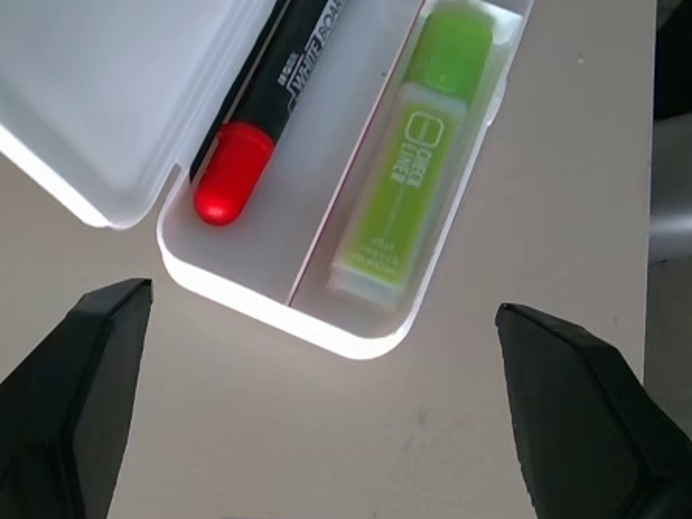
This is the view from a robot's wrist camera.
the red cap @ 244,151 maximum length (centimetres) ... 3.5
